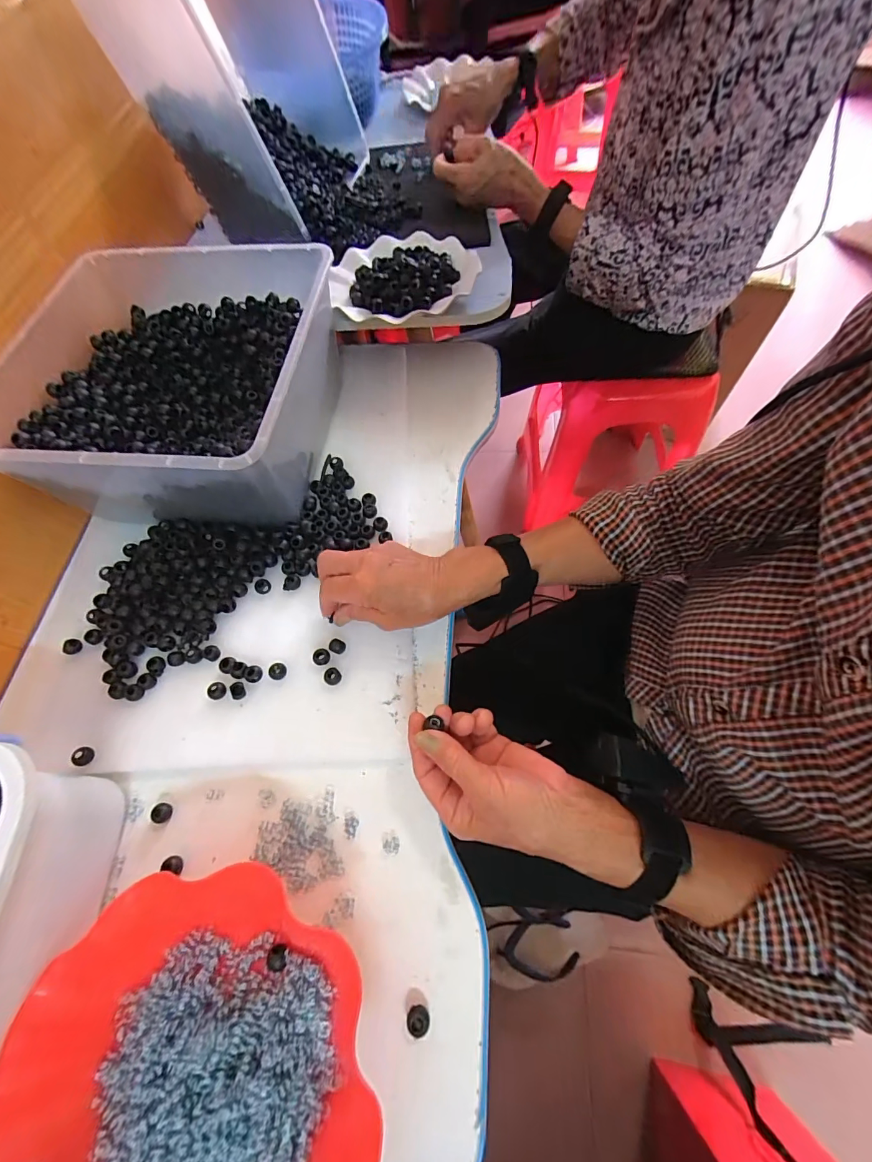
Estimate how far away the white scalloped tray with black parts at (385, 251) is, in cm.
51.3
